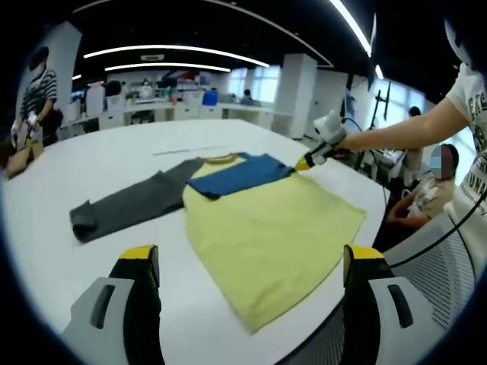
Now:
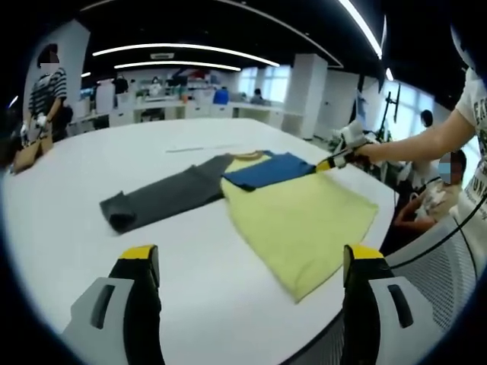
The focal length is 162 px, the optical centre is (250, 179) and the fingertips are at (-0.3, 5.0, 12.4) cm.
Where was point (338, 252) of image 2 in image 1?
[318, 265]
